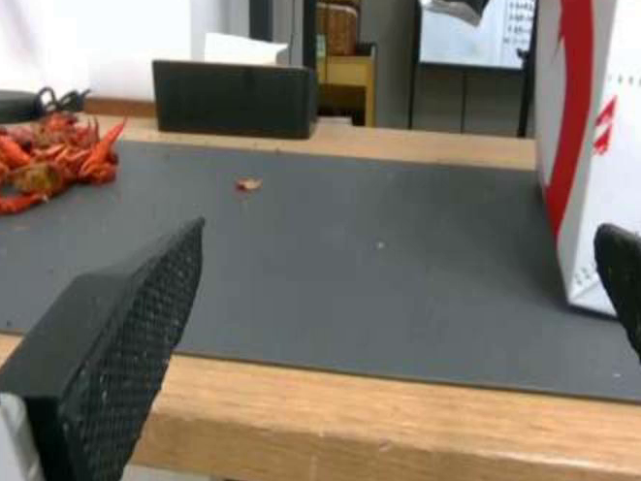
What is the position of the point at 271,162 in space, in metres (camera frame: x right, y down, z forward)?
(-0.058, -0.070, 0.562)

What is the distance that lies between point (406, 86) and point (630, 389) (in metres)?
2.522

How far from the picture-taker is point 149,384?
0.098 m

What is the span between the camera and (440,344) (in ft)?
0.774

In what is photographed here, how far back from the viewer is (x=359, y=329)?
0.814ft

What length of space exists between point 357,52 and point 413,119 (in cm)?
42.5

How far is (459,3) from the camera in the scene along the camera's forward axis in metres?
1.090

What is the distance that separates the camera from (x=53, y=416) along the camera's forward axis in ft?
0.240

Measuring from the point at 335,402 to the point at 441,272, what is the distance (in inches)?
5.22

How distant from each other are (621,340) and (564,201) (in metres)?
0.072

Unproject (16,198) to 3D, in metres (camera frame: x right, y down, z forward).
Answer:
(-0.241, -0.026, 0.390)

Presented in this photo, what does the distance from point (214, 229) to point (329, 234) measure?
88mm

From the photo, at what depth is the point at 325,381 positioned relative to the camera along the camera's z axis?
0.702 ft

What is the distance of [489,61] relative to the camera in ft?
7.573

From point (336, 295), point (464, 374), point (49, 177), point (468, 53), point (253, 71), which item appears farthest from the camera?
point (468, 53)

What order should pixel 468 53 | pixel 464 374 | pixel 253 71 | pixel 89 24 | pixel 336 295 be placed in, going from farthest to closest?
pixel 468 53 → pixel 89 24 → pixel 253 71 → pixel 336 295 → pixel 464 374

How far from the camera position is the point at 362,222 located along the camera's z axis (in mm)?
389

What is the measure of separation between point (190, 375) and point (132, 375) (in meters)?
0.130

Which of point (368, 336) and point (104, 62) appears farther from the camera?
point (104, 62)

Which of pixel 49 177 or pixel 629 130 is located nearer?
pixel 629 130

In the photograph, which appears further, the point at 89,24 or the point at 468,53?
the point at 468,53

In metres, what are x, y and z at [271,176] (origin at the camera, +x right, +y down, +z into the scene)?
(-0.053, -0.052, 0.510)

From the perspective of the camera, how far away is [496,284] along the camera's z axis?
0.293 meters
